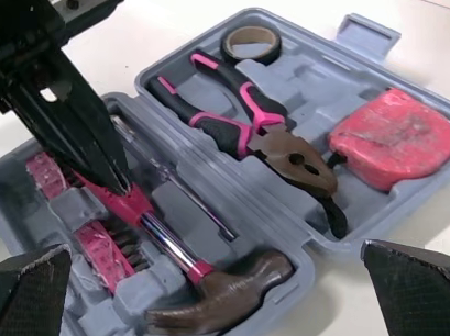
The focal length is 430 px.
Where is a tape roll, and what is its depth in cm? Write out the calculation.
Pixel: (258, 43)
Opposite edges: (221, 45), (281, 45)
Size in the image = 281 - 221 = 60 px
Actual size ~ 4.3 cm
Depth = focal length * actual size / size in the image = 430 * 4.3 / 60 = 30.8 cm
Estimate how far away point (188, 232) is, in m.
0.237
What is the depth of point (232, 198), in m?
0.242
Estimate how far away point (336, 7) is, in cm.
36.3
